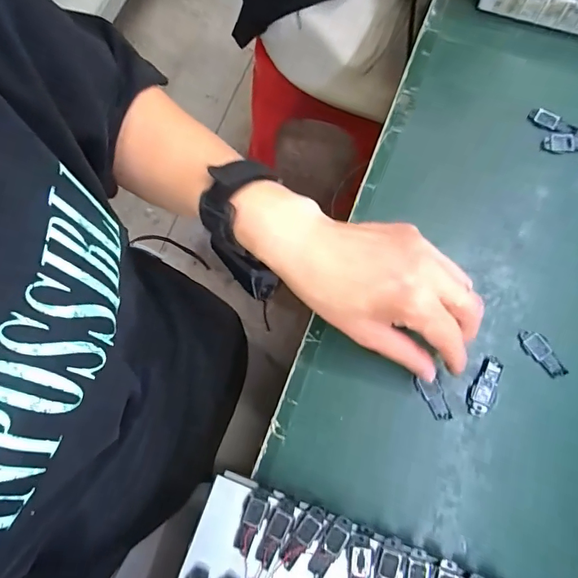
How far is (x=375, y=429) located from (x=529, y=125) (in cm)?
28.4

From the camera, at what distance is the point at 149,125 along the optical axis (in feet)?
1.041

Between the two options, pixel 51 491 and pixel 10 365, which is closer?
pixel 10 365

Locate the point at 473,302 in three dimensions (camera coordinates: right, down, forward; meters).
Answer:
(0.114, 0.008, 0.264)

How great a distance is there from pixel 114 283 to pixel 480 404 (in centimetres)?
25.9

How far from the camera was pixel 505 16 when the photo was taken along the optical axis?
38.6cm

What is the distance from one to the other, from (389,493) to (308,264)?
0.168 m

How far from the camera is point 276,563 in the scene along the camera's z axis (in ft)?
0.888

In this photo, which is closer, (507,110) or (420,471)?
(420,471)

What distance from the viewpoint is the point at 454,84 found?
37.4 cm

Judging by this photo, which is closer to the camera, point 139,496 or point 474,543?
point 474,543

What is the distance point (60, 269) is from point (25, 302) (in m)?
0.023

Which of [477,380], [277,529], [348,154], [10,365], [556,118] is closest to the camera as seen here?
[10,365]

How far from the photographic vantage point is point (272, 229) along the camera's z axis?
0.888 ft

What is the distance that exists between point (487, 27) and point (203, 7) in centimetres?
117.9

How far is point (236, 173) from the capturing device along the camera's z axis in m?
0.280

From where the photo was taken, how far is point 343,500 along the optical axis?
29.1 centimetres

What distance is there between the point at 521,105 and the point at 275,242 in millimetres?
260

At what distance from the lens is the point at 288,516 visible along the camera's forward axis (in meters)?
0.276

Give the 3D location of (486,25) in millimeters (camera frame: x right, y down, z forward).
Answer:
(182, -242, 391)

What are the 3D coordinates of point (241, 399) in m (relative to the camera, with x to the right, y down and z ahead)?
(-0.049, 0.115, 0.446)

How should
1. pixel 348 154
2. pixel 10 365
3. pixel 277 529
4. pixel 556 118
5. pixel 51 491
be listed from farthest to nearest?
pixel 348 154, pixel 556 118, pixel 277 529, pixel 51 491, pixel 10 365

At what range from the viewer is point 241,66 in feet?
4.481
